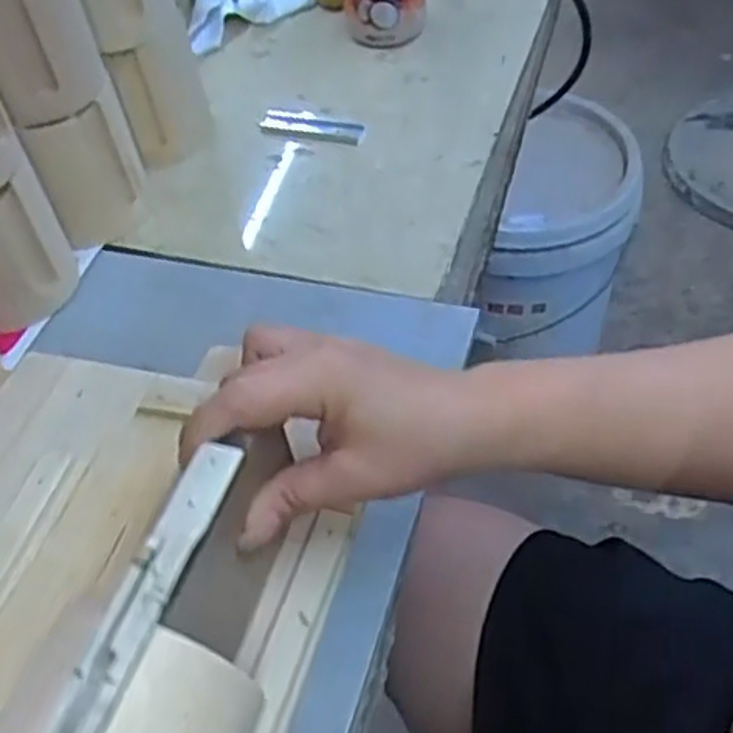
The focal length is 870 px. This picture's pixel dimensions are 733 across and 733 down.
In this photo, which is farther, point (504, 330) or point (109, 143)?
point (504, 330)

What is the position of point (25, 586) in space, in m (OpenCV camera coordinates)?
(-0.149, 0.096, 0.403)

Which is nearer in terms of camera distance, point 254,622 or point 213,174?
point 254,622

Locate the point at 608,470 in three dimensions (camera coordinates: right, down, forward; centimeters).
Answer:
(9.8, 4.1, 35.4)

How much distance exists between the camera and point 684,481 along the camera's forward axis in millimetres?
357

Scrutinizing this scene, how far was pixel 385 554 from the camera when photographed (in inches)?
16.31

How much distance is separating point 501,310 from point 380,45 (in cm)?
49.1

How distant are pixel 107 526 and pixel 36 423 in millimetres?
76

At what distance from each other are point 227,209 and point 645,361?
330mm

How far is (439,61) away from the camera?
2.174 feet

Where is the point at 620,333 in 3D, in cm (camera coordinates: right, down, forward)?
(40.5, -5.2, 137.5)

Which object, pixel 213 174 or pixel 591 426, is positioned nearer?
pixel 591 426

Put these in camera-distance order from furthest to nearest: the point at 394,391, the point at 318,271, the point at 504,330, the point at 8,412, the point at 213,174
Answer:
the point at 504,330, the point at 213,174, the point at 318,271, the point at 8,412, the point at 394,391

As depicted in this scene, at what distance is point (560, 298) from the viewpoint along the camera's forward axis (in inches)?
43.34

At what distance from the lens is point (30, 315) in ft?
1.80

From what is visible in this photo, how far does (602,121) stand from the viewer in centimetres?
110.0

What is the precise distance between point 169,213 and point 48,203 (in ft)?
0.26

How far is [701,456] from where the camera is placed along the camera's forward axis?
0.35 m

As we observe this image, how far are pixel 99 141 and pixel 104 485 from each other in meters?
0.23

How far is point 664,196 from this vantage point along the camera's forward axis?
4.995 feet

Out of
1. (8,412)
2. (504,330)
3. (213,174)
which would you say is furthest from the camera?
(504,330)

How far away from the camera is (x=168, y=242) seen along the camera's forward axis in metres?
0.58

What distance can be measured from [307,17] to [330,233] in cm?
27.2
